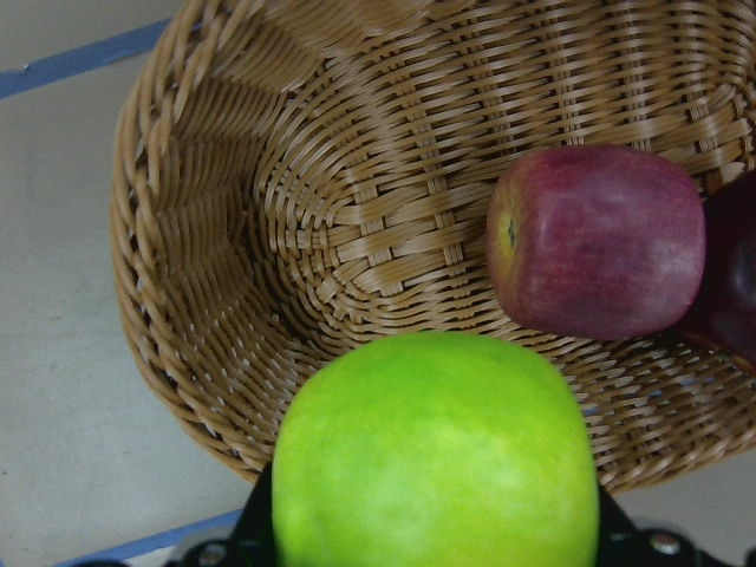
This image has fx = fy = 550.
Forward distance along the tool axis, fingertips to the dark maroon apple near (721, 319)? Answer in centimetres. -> Roughly 5.9 cm ahead of the tips.
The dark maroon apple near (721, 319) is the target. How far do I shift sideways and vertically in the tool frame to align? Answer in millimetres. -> Move the gripper 122 mm right and 39 mm up.
